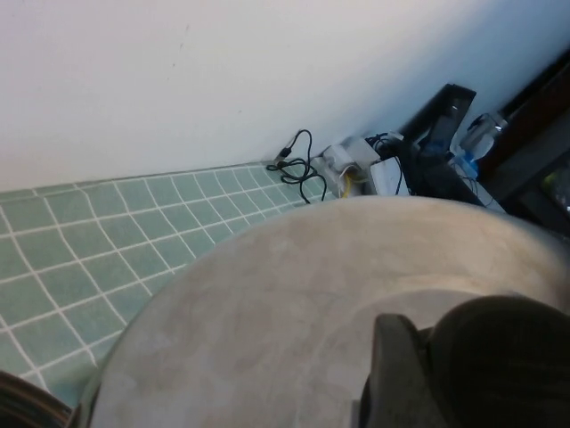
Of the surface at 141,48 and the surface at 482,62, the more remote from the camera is the surface at 482,62.
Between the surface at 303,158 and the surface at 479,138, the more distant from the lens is the surface at 479,138.
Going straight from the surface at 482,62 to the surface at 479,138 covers 0.516 m.
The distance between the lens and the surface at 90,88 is 0.434 m.
